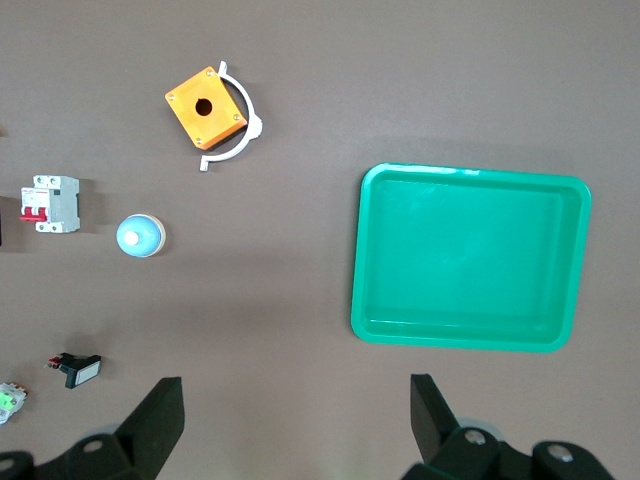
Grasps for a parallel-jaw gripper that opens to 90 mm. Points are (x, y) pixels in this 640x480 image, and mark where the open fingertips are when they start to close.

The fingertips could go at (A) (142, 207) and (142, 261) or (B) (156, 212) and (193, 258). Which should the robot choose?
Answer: A

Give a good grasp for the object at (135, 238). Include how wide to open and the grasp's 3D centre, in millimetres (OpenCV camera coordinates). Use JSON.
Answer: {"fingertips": [[135, 207], [153, 261]], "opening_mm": 81, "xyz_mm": [-258, -10, 558]}

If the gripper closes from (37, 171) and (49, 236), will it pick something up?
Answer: Yes

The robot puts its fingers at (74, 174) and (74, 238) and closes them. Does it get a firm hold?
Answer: No

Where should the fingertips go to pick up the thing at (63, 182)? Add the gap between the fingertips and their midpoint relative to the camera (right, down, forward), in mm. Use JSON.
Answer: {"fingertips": [[44, 171], [44, 235]], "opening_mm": 89, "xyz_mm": [-384, -52, 528]}

